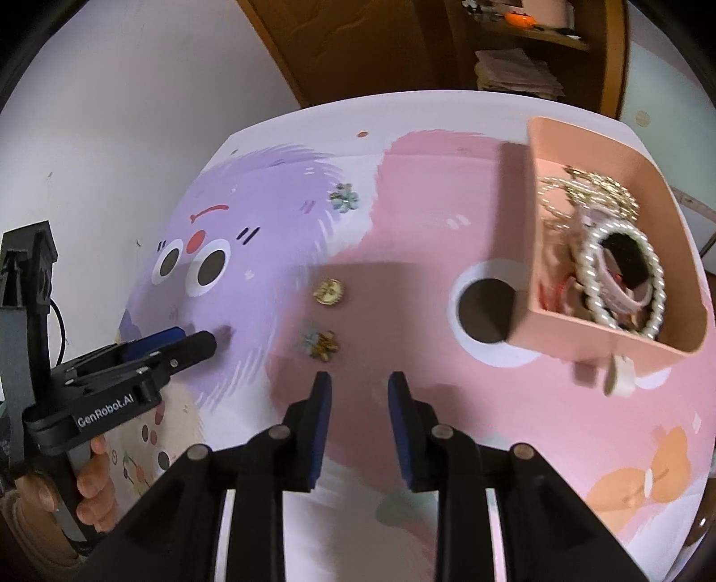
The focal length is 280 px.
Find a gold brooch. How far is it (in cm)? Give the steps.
Position in the image: (329, 291)
Edge pixels: (321, 304), (339, 280)
Span in the image = sqrt((339 - 321)^2 + (304 - 280)^2) = 30 px
True span: about 2.0 cm
Depth = focal length * true span / span in the image = 280 * 2.0 / 30 = 18.7 cm
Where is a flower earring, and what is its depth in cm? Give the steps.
Position in the image: (320, 344)
Edge pixels: (317, 332), (327, 362)
Span in the image = sqrt((327 - 317)^2 + (362 - 332)^2) = 32 px
True span: about 2.0 cm
Depth = focal length * true span / span in the image = 280 * 2.0 / 32 = 17.5 cm
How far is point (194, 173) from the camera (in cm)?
77.7
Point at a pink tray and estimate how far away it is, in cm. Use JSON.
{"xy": [577, 334], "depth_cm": 9.1}
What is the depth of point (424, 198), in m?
0.19
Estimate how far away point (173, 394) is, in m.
0.20
